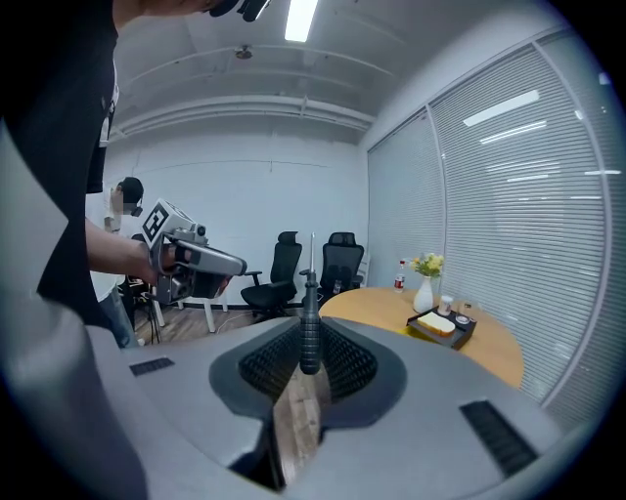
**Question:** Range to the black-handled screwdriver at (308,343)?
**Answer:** 0.10 m

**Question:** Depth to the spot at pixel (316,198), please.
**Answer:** 2.04 m

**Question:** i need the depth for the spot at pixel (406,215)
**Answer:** 1.35 m

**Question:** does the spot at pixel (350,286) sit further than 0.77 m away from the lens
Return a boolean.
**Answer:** true

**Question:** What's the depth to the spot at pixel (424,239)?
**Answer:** 1.15 m

